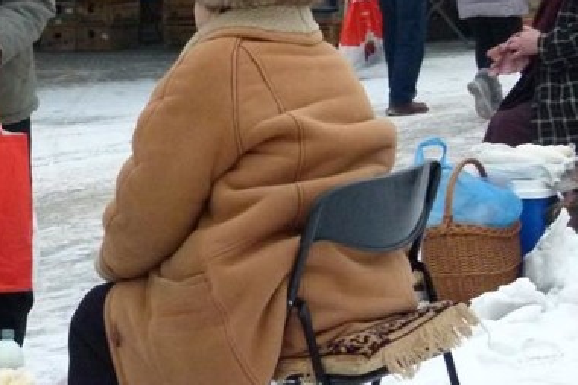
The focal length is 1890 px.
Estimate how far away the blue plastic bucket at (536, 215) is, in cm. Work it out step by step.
Edges: (525, 182), (532, 251)
True span ≈ 25.2 cm
Span in the image = √((532 − 525)² + (251 − 182)²) = 69 px
Distance from the camera = focal length × true span / span in the image = 1890 × 25.2 / 69 = 690.3 cm
